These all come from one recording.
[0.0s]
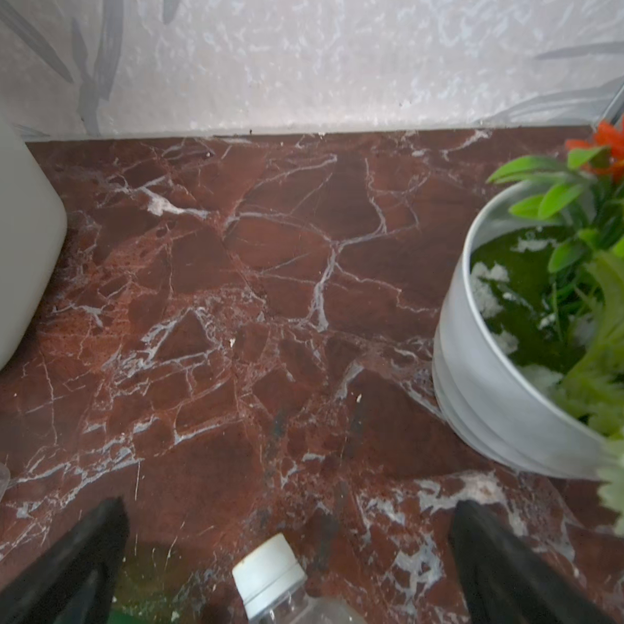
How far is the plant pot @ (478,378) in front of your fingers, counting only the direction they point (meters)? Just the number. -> 0.061
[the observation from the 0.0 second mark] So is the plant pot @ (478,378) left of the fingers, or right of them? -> right
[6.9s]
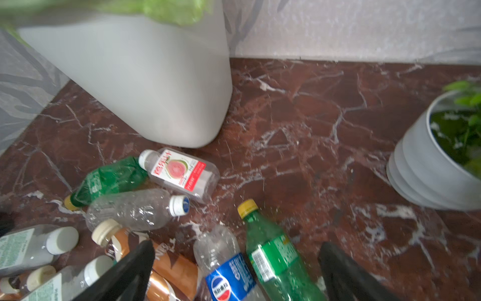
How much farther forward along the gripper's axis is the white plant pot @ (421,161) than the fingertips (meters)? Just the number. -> 0.112
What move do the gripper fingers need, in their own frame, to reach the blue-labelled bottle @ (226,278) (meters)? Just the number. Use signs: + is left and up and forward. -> +0.008, -0.137, +0.059
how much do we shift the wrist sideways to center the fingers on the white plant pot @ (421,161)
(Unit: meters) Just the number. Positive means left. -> -0.227
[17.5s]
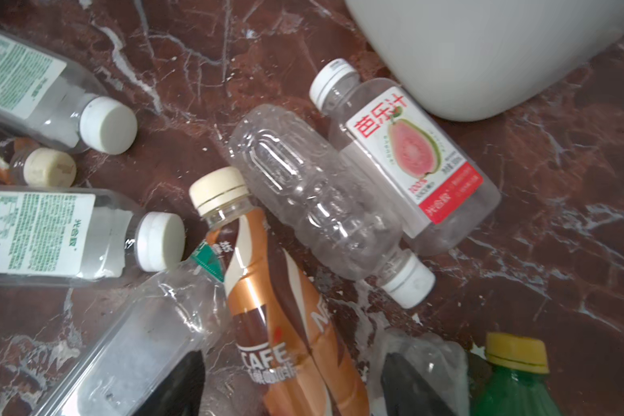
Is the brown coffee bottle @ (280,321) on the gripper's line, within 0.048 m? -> Yep.
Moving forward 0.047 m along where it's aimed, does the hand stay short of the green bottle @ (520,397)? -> Nope.
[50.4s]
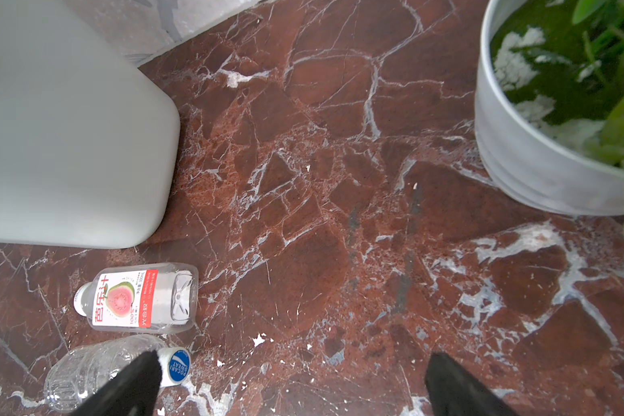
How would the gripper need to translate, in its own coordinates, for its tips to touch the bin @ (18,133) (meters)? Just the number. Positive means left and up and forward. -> +0.200, +0.044, +0.146
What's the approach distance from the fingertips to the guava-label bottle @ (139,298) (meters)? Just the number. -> 0.146
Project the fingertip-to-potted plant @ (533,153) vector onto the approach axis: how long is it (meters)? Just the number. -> 0.052
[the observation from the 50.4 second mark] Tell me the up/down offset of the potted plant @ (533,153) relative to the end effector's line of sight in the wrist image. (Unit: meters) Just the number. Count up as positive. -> +0.055
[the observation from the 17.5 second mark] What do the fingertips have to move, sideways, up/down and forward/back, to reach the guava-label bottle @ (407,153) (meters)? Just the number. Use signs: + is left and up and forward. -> -0.085, +0.034, +0.125
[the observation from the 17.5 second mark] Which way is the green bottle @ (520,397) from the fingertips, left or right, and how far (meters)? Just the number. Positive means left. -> -0.140
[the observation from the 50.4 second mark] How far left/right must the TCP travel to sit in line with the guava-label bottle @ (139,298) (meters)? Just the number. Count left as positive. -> +0.148
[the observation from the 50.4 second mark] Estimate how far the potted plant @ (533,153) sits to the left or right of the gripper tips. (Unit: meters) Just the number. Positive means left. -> -0.106
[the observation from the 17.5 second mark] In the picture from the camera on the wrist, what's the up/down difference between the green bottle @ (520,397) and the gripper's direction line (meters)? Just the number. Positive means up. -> -0.080
